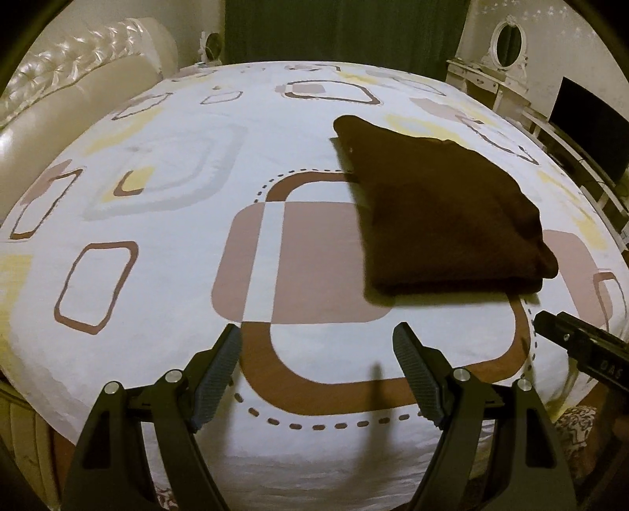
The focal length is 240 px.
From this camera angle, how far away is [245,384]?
0.12 metres

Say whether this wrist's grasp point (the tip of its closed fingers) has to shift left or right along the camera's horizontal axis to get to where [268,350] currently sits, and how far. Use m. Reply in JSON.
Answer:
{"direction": "left", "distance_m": 0.028}

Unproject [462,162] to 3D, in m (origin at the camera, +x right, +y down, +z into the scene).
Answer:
(0.161, -0.113, 0.215)

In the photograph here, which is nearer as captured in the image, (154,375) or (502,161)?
(154,375)

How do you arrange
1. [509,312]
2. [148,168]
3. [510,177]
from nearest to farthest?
[509,312] → [510,177] → [148,168]

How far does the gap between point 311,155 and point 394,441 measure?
0.29 meters

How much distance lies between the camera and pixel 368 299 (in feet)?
0.52

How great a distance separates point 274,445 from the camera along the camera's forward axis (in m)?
0.10

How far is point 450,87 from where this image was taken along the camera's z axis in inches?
38.56

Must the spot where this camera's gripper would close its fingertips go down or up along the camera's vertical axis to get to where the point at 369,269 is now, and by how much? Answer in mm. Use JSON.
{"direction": "up", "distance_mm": 31}

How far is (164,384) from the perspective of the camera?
0.06 meters

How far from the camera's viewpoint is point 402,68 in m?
1.90

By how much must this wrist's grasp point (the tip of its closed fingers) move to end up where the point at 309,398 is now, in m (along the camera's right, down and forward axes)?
(-0.004, 0.039, -0.013)

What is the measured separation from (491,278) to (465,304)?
0.03 meters

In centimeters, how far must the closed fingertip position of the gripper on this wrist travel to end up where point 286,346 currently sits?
2.4

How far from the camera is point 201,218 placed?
20.0 centimetres

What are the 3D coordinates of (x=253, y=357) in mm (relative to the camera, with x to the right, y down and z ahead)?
(-37, 54, 131)

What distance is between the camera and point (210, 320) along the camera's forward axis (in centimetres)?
14.2

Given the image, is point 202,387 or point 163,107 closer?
point 202,387

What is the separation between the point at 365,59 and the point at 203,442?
2.95m

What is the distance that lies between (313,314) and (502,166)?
1.530 feet

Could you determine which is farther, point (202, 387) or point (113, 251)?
point (113, 251)

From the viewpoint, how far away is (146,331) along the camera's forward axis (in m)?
0.13

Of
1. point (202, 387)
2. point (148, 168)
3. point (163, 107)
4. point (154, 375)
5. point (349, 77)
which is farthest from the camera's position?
point (349, 77)

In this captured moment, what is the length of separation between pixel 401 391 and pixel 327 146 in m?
0.29

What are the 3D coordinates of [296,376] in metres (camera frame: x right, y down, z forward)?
(-0.012, 0.063, 0.126)

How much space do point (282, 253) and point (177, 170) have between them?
20.3cm
